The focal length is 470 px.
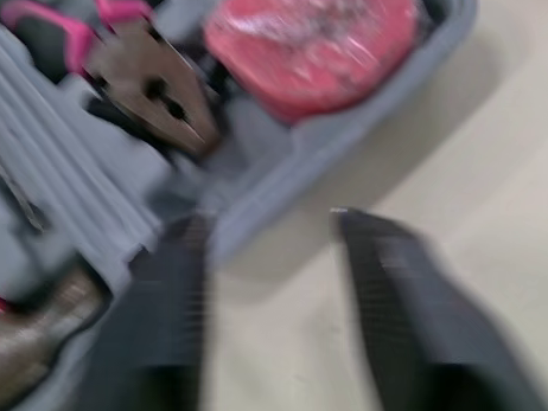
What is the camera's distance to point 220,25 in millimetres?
143

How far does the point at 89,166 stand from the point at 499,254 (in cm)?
12.5

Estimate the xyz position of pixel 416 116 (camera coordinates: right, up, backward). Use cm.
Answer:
(4.2, 2.7, -14.2)

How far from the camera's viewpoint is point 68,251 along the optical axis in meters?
0.142

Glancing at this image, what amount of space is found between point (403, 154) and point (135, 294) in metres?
0.096

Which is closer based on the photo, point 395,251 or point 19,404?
point 395,251

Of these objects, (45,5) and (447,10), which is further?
(45,5)

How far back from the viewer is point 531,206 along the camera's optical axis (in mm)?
131

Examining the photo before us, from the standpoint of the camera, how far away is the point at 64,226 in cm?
14.3

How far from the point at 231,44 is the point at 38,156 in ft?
0.251

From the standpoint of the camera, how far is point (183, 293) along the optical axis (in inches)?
2.75

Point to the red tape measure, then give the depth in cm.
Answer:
(311,13), 13.9 cm

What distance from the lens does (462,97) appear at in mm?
140

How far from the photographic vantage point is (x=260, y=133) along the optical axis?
0.470 ft

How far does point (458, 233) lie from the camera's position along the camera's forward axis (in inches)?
5.21

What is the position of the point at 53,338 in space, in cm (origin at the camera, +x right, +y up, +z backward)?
(-6.7, -4.0, -13.6)

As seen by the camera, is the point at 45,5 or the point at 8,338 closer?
the point at 8,338

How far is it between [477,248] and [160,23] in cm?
12.3
